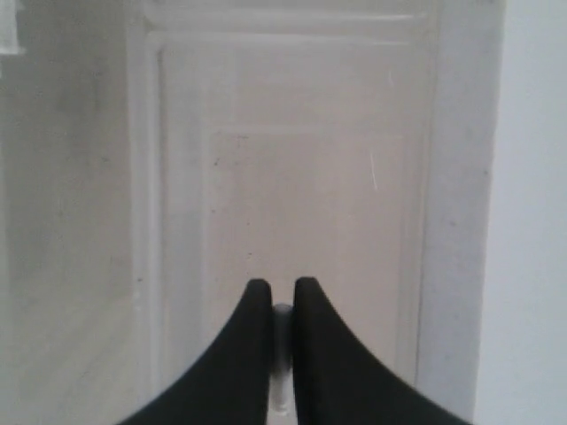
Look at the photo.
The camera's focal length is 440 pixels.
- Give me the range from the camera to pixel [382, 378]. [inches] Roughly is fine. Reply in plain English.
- I'd estimate 3 inches.
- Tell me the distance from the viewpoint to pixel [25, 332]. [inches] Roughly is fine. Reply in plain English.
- It's 7 inches away.
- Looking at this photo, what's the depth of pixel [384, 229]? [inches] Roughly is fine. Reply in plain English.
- 8 inches, roughly.
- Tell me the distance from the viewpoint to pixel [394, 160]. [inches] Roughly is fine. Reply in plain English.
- Depth: 8 inches.
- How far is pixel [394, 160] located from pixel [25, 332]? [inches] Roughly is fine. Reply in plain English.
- It comes to 7 inches.
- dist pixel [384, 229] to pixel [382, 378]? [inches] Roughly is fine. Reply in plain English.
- Estimated: 5 inches.
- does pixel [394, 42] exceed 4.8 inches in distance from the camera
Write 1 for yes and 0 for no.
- 1
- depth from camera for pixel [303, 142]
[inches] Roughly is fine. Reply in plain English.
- Somewhere near 7 inches.
